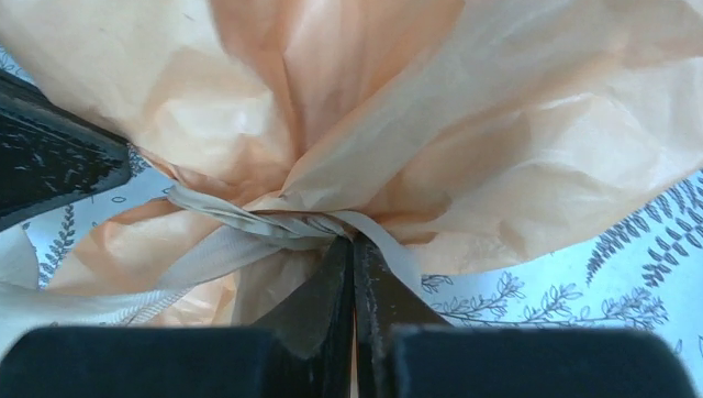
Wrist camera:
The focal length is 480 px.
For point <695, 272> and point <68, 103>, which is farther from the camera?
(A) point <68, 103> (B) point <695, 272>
B

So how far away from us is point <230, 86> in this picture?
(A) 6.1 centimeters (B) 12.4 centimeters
B

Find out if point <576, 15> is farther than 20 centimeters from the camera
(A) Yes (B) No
B

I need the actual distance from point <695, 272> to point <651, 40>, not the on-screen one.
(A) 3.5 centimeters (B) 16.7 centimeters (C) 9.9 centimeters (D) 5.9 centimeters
C

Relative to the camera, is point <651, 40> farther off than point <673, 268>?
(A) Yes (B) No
B

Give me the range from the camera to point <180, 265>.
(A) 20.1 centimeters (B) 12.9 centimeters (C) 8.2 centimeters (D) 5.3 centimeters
B

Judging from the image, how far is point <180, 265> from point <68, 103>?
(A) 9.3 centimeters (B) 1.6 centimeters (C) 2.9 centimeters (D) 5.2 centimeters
D

